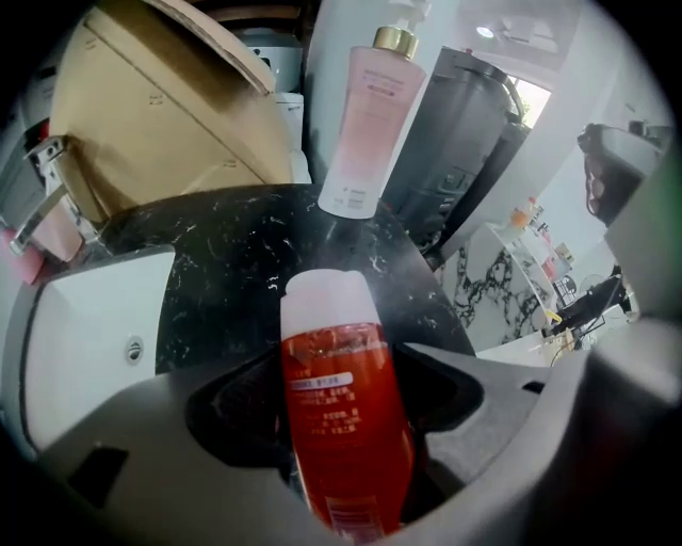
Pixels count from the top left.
<question>How far into the scene is the surface at x=292, y=198, counting from the camera? I need it in centimetres. No need to be exact.</question>
<answer>The range from the camera to the surface at x=292, y=198 is 21 centimetres.</answer>
<question>From where the camera is, is the surface at x=477, y=205 the more distant one compared to the surface at x=403, y=154? Answer yes or no.</question>
<answer>Yes.</answer>
<question>Let me know the depth of the surface at x=465, y=337. I need it in centimetres. No need to be exact.</question>
<answer>From the viewpoint of this photo, the surface at x=465, y=337 is 14 centimetres away.</answer>
<question>The surface at x=412, y=306 is how far from the surface at x=465, y=337? I need it in centimetres. No need to be exact.</question>
<answer>The surface at x=465, y=337 and the surface at x=412, y=306 sit about 7 centimetres from each other.</answer>
<question>Find the depth of the surface at x=210, y=163. I need it in centimetres. No need to be exact.</question>
<answer>Looking through the camera, the surface at x=210, y=163 is about 16 centimetres away.</answer>
<question>Depth to the surface at x=455, y=166, please. I need it in centimetres. No need to be exact.</question>
<answer>Relative to the camera, the surface at x=455, y=166 sits at a depth of 54 centimetres.</answer>
<question>does the camera sit more than 10 centimetres from the surface at x=412, y=306
Answer yes or no.</question>
<answer>Yes.</answer>
